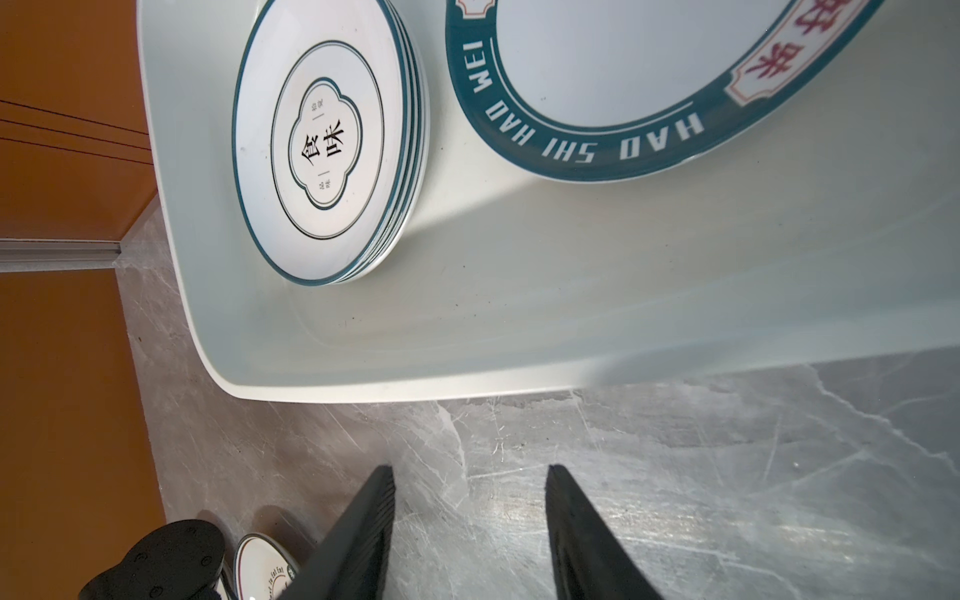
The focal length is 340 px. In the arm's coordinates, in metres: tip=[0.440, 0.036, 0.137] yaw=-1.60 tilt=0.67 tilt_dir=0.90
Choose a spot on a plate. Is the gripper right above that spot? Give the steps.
Plate: at (601, 90)
Going straight down, the gripper lands at: (577, 367)
Gap right in the image ≈ 0.013 m
Gap up in the image ≈ 0.133 m
Image right, in the arm's axes = (cos(yaw), sin(yaw)) = (cos(-1.60), sin(-1.60)) = (-0.029, -1.000)
Image up, in the arm's axes = (-sin(yaw), cos(yaw)) = (1.000, -0.029)
Move = gap right × image right + gap up × image up = 0.013 × (-0.029, -1.000) + 0.133 × (1.000, -0.029) = (0.133, -0.017) m
Goal = tip + move = (0.440, 0.036) + (0.133, -0.017) = (0.573, 0.019) m
Distance to move = √(0.133² + (-0.017)²) = 0.134 m
Lined up (within 0.02 m)? 0.134 ≥ 0.02, so no
